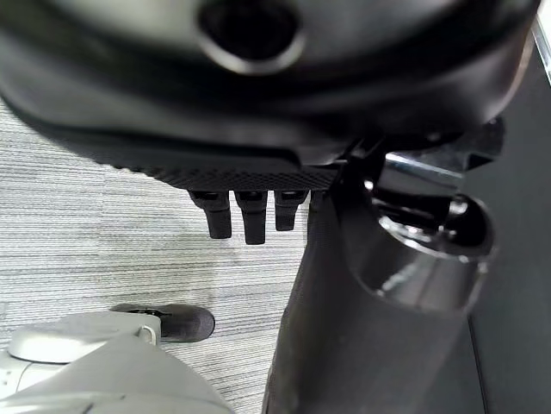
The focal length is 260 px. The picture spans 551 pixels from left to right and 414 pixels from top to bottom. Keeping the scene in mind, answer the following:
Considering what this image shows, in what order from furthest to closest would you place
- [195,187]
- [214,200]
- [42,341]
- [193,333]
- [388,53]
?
[193,333]
[42,341]
[214,200]
[195,187]
[388,53]

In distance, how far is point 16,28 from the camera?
1.59 inches

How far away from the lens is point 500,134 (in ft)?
0.225

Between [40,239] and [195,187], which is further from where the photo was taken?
[40,239]

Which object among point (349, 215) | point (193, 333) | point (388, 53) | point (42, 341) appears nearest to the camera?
point (388, 53)

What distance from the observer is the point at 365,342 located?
0.240 feet

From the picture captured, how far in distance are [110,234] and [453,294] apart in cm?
61.7

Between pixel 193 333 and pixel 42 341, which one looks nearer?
pixel 42 341

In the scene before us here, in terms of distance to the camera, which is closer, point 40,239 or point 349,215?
point 349,215

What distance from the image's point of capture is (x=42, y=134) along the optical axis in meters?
0.060

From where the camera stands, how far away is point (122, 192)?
0.544 m

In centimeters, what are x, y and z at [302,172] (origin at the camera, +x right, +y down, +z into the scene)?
(0.4, -1.3, 7.6)

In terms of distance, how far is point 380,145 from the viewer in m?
0.064

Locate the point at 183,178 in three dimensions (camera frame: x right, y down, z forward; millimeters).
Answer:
(-32, -12, 80)

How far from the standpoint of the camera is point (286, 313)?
10.2cm

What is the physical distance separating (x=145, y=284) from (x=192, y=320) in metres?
0.130

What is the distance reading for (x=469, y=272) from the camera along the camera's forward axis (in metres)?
0.061

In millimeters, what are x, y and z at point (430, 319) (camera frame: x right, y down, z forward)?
(36, 26, 66)

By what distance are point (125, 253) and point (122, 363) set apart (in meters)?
0.467

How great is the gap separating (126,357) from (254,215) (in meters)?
0.107

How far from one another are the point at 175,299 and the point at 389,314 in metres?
0.567

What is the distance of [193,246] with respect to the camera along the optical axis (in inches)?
22.44

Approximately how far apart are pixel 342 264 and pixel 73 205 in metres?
0.632
